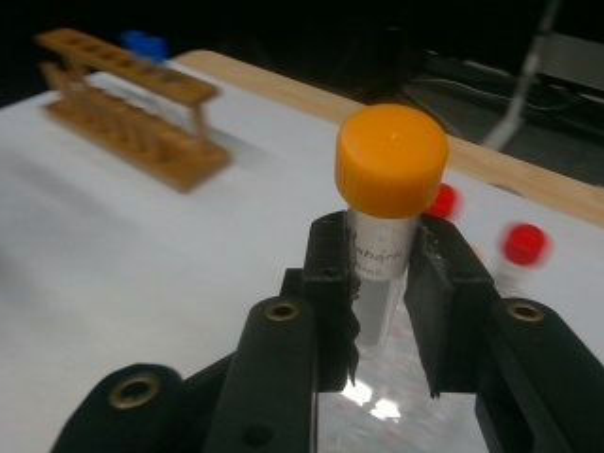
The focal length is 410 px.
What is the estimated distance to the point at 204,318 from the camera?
30.7 cm

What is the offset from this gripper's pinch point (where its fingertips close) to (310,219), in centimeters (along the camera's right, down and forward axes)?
(-1.0, -1.5, 26.8)

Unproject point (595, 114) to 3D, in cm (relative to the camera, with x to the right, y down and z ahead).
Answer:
(129.3, -49.6, 168.6)

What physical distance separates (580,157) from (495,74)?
0.708 m

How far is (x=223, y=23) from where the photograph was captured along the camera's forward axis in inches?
59.21

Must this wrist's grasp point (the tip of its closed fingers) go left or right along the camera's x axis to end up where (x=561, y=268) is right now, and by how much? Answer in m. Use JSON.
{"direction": "right", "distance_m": 0.201}

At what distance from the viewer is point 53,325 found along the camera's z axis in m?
0.307

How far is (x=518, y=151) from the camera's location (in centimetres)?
149.5

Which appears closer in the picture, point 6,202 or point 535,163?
point 6,202

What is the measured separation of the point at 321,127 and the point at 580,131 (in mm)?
1605

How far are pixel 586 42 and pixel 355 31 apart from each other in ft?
2.614

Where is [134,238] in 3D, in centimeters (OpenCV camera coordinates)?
(-14.2, 1.1, 36.6)

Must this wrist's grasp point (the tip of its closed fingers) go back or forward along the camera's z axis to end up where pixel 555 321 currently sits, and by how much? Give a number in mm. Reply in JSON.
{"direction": "back", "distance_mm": 48}

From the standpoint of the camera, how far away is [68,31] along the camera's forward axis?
0.476 m

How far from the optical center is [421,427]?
0.747 ft

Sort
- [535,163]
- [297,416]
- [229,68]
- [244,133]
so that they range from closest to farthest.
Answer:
[297,416] < [244,133] < [229,68] < [535,163]

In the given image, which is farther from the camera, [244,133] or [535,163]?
[535,163]

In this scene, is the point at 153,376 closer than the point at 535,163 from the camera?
Yes

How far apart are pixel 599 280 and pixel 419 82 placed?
5.853ft

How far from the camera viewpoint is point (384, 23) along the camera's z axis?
1512 millimetres

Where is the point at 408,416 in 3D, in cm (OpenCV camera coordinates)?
(6.2, 10.9, 23.1)

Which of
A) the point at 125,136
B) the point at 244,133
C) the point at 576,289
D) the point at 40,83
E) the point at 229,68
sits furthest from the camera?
the point at 40,83

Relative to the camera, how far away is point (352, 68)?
5.133 ft

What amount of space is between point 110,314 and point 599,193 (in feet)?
1.618

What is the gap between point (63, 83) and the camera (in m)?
0.460

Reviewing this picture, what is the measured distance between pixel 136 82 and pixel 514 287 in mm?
371

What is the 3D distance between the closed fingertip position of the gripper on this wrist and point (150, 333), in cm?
23.7
